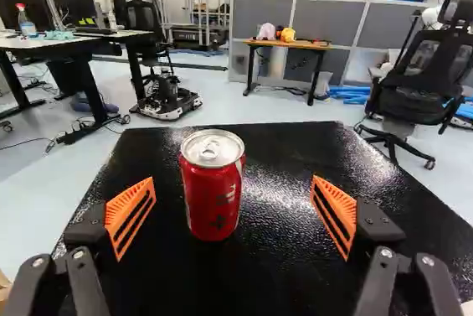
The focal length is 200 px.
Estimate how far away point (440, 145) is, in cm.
188.0
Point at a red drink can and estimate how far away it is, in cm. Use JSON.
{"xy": [212, 196], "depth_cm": 17.5}
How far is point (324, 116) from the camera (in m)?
2.348
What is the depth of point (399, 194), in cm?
27.4
